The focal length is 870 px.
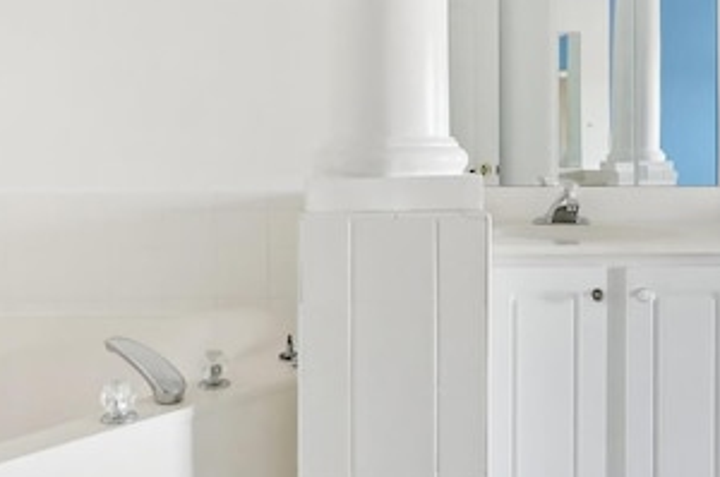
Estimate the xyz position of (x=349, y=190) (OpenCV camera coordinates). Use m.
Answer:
(-0.02, -0.08, 1.50)

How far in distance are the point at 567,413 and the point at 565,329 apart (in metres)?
0.17

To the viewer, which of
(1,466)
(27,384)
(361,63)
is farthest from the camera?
(27,384)

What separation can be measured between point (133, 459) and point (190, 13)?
1.37 metres

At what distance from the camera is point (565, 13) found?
238 centimetres

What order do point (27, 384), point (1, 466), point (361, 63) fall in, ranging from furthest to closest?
point (27, 384) > point (361, 63) > point (1, 466)

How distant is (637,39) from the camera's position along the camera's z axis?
2.37 metres

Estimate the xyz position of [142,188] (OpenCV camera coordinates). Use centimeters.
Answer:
(-61, -15, 244)

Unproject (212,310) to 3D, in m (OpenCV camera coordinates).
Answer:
(-0.41, 0.19, 2.43)

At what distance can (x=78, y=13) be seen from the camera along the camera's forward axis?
240 cm

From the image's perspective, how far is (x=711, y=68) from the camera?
2395 mm

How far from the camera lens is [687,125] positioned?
2.42 metres

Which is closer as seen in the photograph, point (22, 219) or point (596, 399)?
point (596, 399)

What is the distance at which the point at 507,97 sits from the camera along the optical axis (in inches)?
95.3

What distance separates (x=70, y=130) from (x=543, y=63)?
52.8 inches

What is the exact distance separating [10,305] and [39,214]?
0.27m

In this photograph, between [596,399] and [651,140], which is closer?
[596,399]

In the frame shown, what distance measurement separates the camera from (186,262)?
2451 millimetres

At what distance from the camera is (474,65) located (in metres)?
2.43

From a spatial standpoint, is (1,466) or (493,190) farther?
(493,190)

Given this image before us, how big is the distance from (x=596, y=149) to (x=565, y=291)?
0.74 metres

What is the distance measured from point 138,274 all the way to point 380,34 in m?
1.17

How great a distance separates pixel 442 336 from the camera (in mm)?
1499
